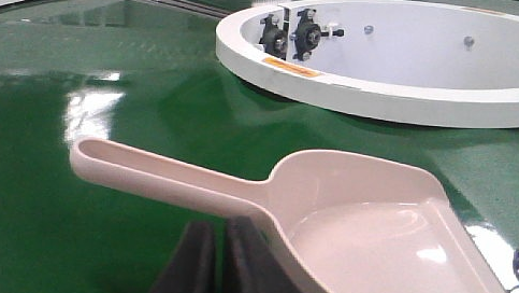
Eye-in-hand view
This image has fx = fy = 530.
> What size is the handle along its longest edge?
4.6 in
